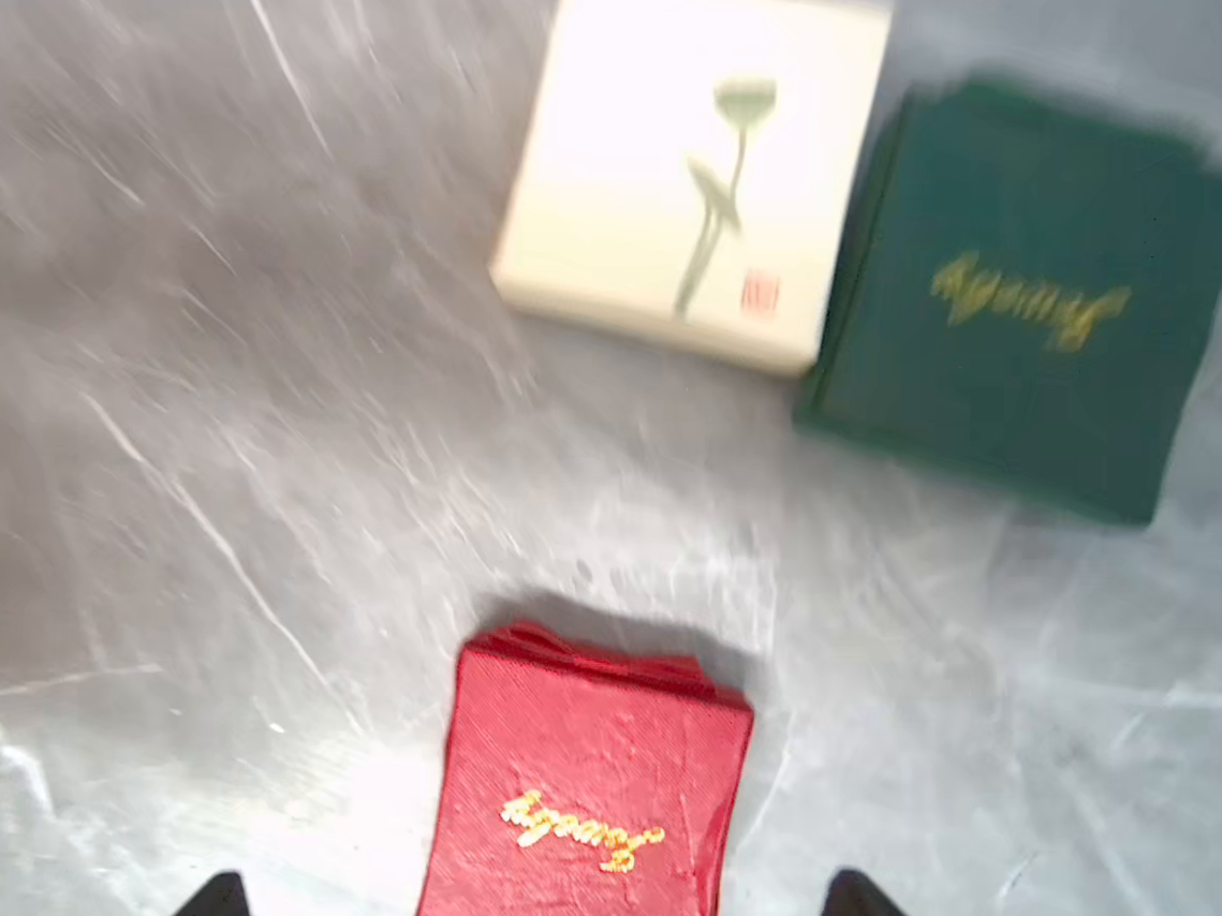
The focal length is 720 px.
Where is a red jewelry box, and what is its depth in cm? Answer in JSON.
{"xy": [597, 741], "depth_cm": 20.4}
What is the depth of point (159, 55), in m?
0.252
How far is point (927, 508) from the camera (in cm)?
21.5
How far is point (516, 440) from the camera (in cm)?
23.2
